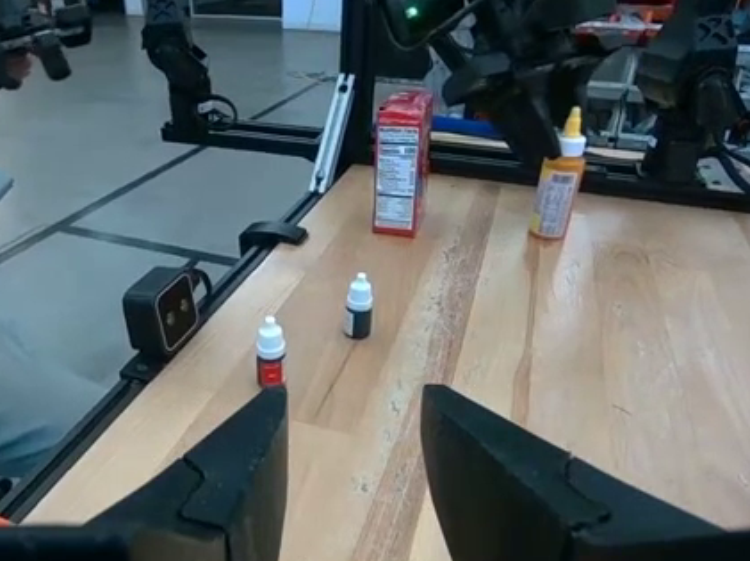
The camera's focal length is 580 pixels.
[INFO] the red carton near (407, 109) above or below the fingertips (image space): above
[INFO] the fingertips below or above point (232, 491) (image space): above
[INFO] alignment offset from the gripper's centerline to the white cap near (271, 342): left 0.026 meters, down 0.089 meters
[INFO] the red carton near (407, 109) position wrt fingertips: right 0.086 meters, up 0.043 meters, forward 0.434 meters
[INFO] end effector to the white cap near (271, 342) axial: 0.230 meters
